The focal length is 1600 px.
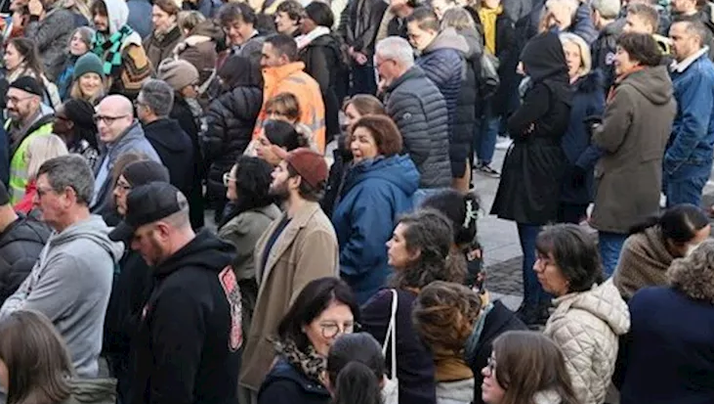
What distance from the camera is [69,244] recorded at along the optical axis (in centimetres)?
635

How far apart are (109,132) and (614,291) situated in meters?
3.53

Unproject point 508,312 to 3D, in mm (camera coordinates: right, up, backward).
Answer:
(568, -414, -6015)

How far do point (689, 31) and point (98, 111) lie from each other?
12.9ft

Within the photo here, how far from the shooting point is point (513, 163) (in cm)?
1010

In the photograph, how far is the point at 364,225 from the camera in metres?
7.74

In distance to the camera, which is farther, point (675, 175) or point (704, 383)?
point (675, 175)

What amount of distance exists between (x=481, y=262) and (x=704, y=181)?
3.73m

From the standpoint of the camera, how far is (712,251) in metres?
5.89

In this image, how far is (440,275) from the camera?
6406 mm

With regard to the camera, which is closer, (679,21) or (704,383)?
(704,383)

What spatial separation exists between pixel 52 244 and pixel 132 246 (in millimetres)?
446

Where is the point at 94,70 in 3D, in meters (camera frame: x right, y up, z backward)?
(-1.72, 0.86, -10.41)

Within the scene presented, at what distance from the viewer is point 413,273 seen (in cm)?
641

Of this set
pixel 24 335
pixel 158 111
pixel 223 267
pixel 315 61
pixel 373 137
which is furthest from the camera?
pixel 315 61

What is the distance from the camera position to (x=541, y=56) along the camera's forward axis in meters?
9.98

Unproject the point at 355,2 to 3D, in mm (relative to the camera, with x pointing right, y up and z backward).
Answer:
(-20, 1968, -15796)

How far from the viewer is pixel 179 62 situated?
10197mm

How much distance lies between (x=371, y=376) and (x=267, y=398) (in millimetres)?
749

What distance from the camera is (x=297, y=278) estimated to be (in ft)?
22.8

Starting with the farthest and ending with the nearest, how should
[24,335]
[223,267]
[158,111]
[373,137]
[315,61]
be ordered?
[315,61] → [158,111] → [373,137] → [223,267] → [24,335]

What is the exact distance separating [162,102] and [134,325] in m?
3.19

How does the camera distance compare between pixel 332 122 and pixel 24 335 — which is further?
pixel 332 122
